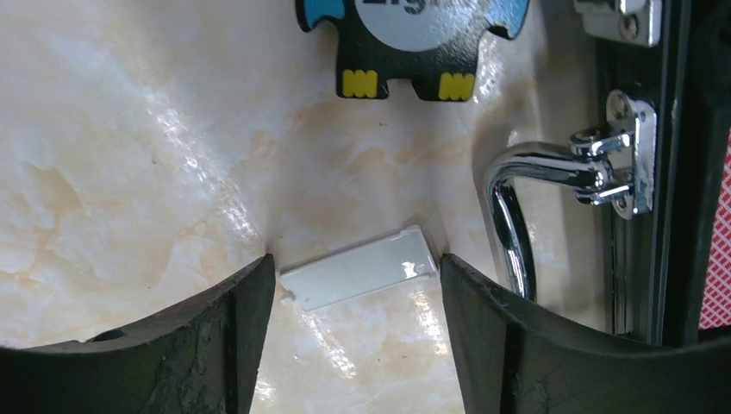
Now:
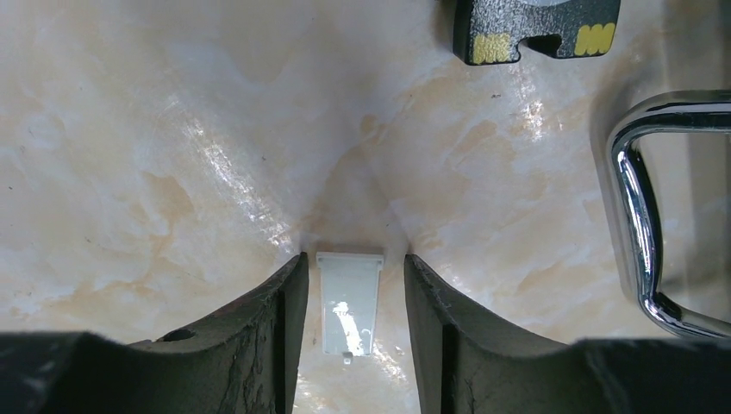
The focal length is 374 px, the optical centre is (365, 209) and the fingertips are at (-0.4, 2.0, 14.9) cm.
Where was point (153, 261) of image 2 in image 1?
[38, 253]
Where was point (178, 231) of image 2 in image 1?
[64, 225]
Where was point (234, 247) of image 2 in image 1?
[127, 245]
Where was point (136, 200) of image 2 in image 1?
[17, 190]
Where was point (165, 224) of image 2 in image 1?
[51, 217]
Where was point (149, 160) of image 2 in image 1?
[30, 152]
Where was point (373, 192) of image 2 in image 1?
[265, 204]
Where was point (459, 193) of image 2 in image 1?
[349, 212]
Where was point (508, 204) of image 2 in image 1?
[397, 226]
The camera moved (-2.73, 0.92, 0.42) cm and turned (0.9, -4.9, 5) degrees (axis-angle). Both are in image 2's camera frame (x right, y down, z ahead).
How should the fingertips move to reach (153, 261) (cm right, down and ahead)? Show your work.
Match in image 1: (38, 253)
Lens distortion: small
With the camera's turn undone = (38, 253) rotated by (-0.9, 4.9, -5) degrees = (95, 281)
Shift in x = 95 - 153 = -58 px
Pixels from centre = 95 - 365 = -270 px
Depth = (focal length · move right - pixels from centre · move ahead) / shift = (374 · (-2.73) - (-270) · 0.42) / (-58) = (-1021.02 - (-113.4)) / (-58) = -907.62 / (-58) = 15.6 cm
Right of the camera ≈ -9.0 cm
Down from the camera ≈ 2.2 cm
From the fingertips = (right, down, depth) - fingertips = (-9.0, 2.2, 15.6) - (-0.4, 2.0, 14.9) = (-8.6, 0.2, 0.7) cm
Would closing now pinch that exact spot? no
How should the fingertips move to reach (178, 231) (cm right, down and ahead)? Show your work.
Match in image 1: (64, 225)
Lens distortion: small
With the camera's turn undone = (64, 225) rotated by (-0.9, 4.9, -5) degrees = (116, 253)
Shift in x = 116 - 178 = -62 px
Pixels from centre = 116 - 365 = -249 px
Depth = (focal length · move right - pixels from centre · move ahead) / shift = (374 · (-2.73) - (-249) · 0.42) / (-62) = (-1021.02 - (-104.58)) / (-62) = -916.44 / (-62) = 14.8 cm
Right of the camera = (x - centre x) · depth / focal length = (178 - 365) · 14.8 / 374 = -7.4 cm
Down from the camera = (y - centre y) · depth / focal length = (231 - 209) · 14.8 / 374 = 0.9 cm
From the fingertips = (right, down, depth) - fingertips = (-7.4, 0.9, 14.8) - (-0.4, 2.0, 14.9) = (-7.0, -1.1, -0.1) cm
Would closing now pinch that exact spot? no
